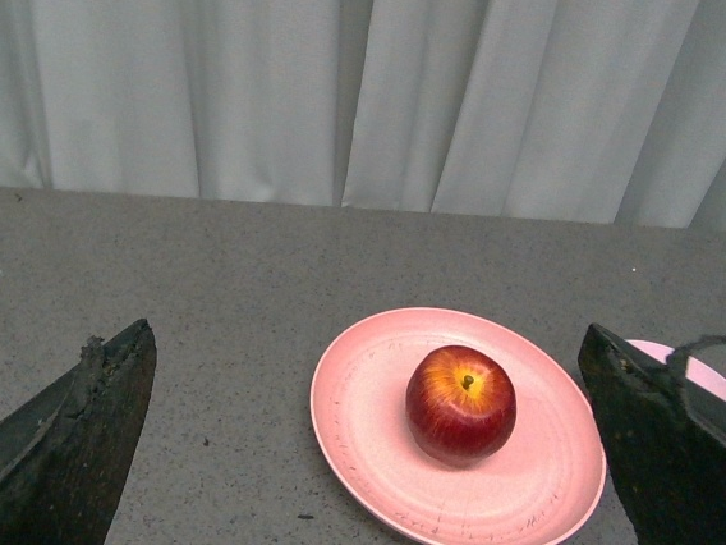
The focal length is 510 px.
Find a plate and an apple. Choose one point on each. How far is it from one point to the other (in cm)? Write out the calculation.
Plate: at (528, 494), depth ≈ 36.5 cm
Apple: at (460, 394), depth ≈ 34.9 cm
Offset in the image plane ≈ 9.4 cm
Depth offset = 36.5 - 34.9 = 1.6 cm
Distance = sqrt(offset in the image plane^2 + depth offset^2) = sqrt(9.4^2 + 1.6^2) = 9.5 cm
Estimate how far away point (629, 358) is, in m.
0.085
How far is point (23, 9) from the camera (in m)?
0.579
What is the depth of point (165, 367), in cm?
44.8
